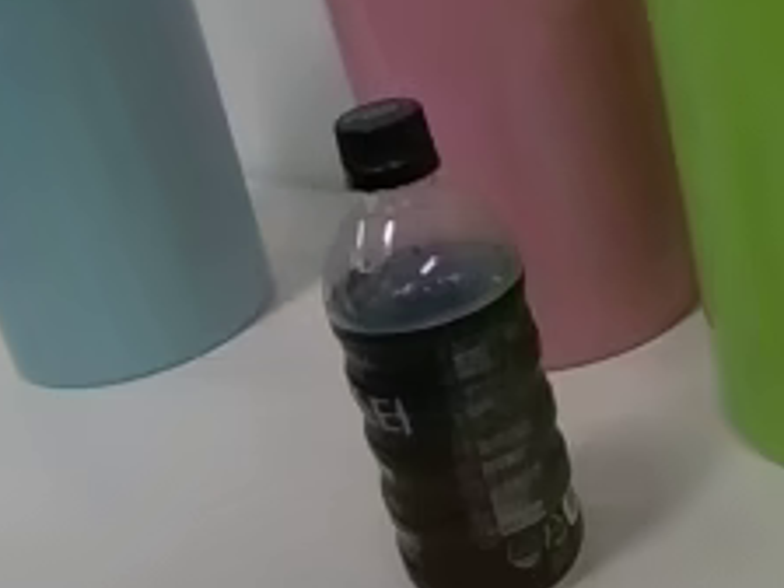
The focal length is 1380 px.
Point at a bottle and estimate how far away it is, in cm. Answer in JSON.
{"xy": [435, 327], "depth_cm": 44.6}
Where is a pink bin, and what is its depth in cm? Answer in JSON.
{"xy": [519, 8], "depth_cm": 57.9}
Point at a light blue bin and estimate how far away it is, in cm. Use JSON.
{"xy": [75, 117], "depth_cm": 66.8}
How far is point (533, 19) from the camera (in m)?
0.583
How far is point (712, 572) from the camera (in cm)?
49.5
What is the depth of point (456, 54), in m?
0.585
